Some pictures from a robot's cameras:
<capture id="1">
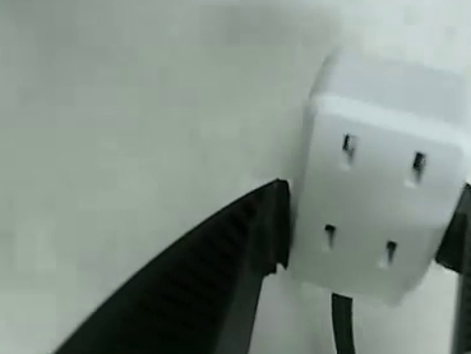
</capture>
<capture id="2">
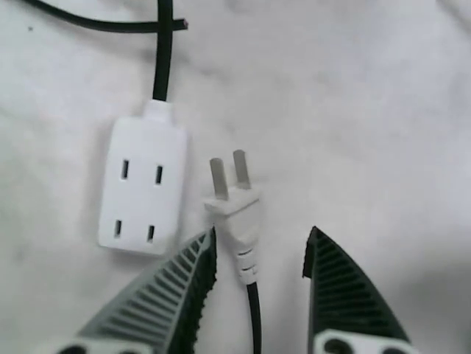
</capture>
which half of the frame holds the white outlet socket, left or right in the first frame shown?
right

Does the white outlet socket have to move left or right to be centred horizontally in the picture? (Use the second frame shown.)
right

